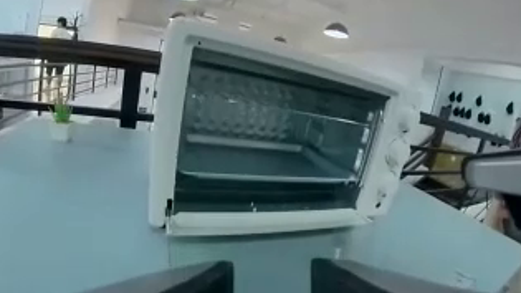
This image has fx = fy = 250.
Width of the oven greater than 50 cm?
No
depth from camera for the oven
Report lengths in cm. Number only.
57.2
Give me the depth of the small plant. Report lengths in cm. Number only.
49.4
